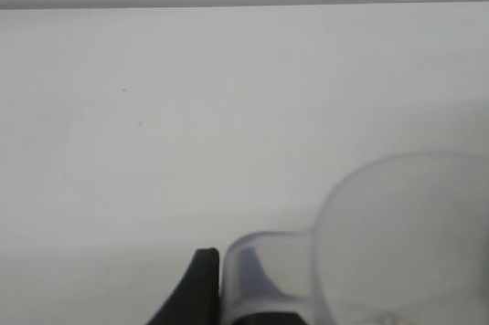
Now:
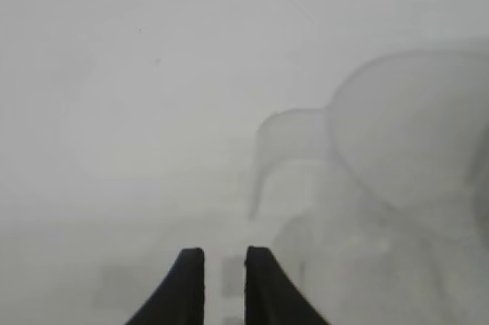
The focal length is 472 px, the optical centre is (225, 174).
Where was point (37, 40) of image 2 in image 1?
[7, 100]
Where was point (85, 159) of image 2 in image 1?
[44, 239]
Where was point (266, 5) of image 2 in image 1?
[254, 61]
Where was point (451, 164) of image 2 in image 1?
[453, 248]
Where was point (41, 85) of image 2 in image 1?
[6, 151]
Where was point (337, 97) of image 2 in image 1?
[327, 166]
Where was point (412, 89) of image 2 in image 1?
[409, 158]
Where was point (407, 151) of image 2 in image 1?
[404, 231]
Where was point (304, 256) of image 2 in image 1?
out of view
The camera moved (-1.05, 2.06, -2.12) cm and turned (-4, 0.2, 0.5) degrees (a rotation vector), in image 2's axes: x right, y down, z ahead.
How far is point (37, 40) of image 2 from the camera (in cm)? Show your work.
Match in image 1: (7, 100)
Lens distortion: small
Corrected for the turn = (7, 100) rotated by (4, -0.2, -0.5) degrees = (1, 68)
Disparity in x = 1 - 37 = -36 px
Pixels from centre = 1 - 225 = -224 px
Depth = (focal length * move right - pixels from centre * move ahead) / disparity = (472 * (-1.05) - (-224) * (-2.12)) / (-36) = (-495.6 - 474.88) / (-36) = -970.48 / (-36) = 27.0 cm
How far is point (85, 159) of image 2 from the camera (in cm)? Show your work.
Match in image 1: (44, 239)
Lens distortion: small
Corrected for the turn = (44, 239) rotated by (4, -0.2, -0.5) degrees = (44, 207)
Disparity in y = 207 - 159 = 48 px
Pixels from centre = 207 - 174 = 33 px
Depth = (focal length * move down - pixels from centre * move ahead) / disparity = (472 * 2.06 - 33 * (-2.12)) / 48 = (972.32 - (-69.96)) / 48 = 1042.28 / 48 = 21.7 cm
